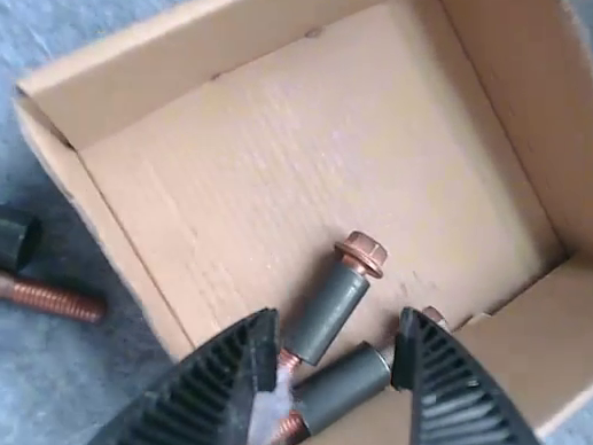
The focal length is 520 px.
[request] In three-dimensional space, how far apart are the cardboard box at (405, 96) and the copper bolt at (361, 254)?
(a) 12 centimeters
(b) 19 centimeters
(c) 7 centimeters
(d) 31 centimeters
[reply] (c) 7 centimeters
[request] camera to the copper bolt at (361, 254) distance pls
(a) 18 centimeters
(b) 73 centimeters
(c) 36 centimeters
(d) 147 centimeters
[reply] (a) 18 centimeters
